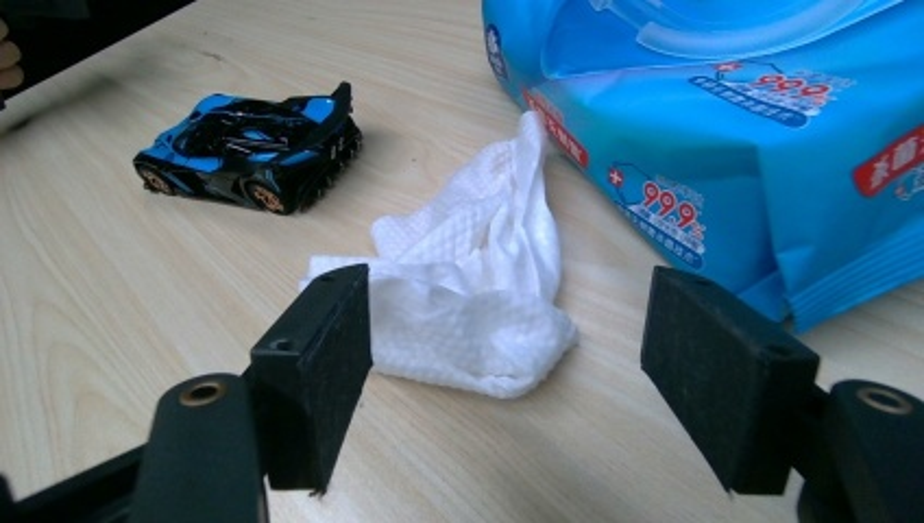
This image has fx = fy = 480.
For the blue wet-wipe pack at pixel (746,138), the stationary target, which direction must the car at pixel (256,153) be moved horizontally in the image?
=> right
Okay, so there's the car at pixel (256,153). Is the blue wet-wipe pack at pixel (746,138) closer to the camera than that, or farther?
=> closer
